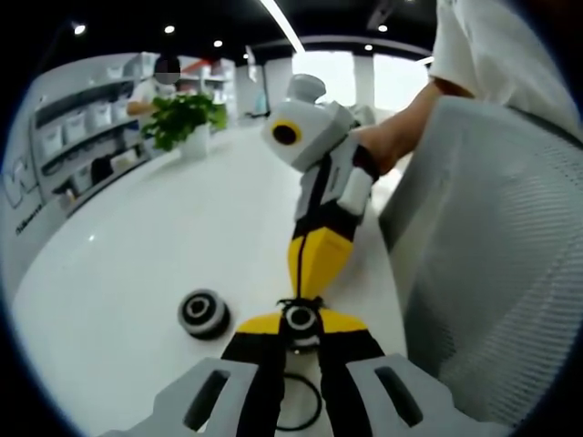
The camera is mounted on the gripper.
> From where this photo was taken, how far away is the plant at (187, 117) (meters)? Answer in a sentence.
The range from the camera to the plant at (187, 117) is 0.546 meters.
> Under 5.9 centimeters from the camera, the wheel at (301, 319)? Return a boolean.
false
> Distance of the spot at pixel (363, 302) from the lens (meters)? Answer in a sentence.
Measured from the camera, the spot at pixel (363, 302) is 0.145 meters away.
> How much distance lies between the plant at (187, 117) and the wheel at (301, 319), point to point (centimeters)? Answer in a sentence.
A string stretched from the plant at (187, 117) to the wheel at (301, 319) would measure 73.5 centimeters.
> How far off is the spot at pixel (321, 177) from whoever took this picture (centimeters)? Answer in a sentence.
The spot at pixel (321, 177) is at a depth of 17.4 centimeters.
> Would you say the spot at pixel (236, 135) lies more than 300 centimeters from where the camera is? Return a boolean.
false
